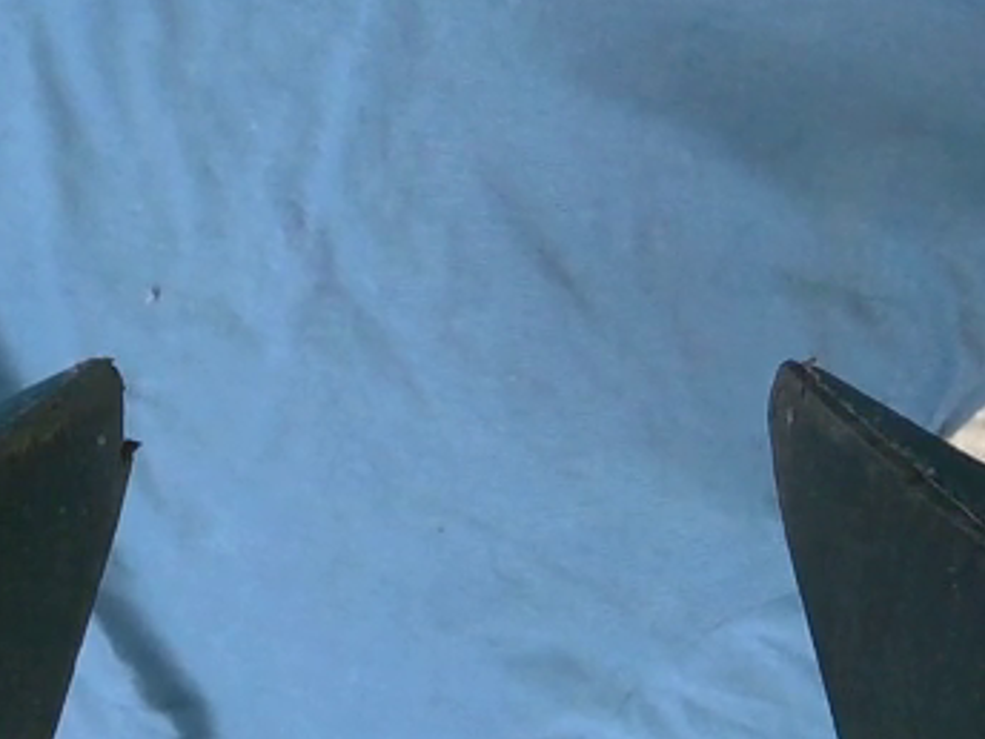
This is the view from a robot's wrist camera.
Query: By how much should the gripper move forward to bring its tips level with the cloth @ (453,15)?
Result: 0.089 meters
